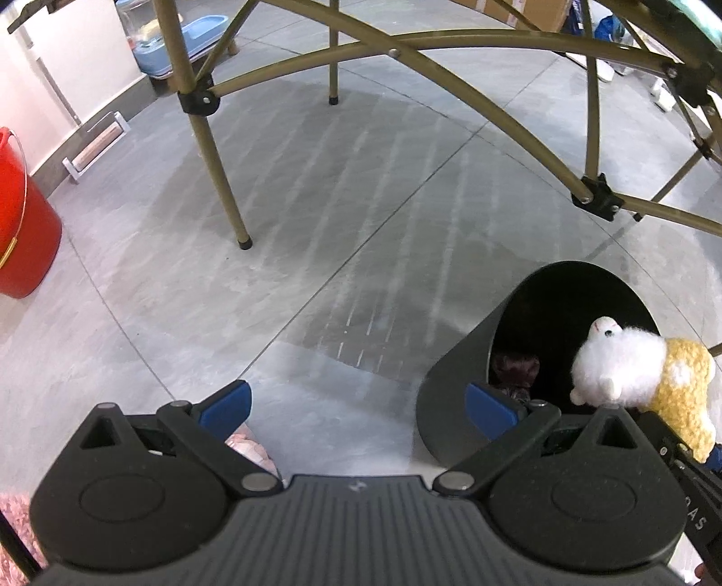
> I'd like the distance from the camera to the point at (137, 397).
Depth: 45.4 centimeters.
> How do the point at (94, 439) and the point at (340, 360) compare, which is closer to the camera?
It's the point at (94, 439).
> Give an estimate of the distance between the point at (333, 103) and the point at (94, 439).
roughly 81.2 centimeters
